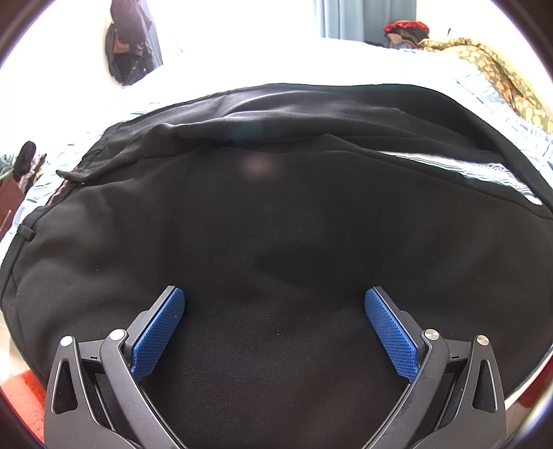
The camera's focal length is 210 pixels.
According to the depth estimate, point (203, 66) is 529 millimetres from the camera.
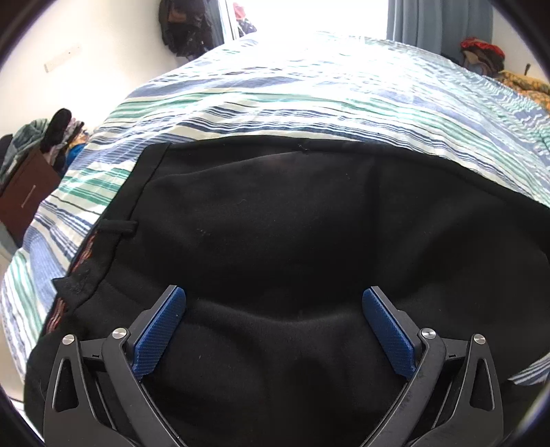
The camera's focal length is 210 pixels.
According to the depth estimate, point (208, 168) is 155 millimetres from the camera.
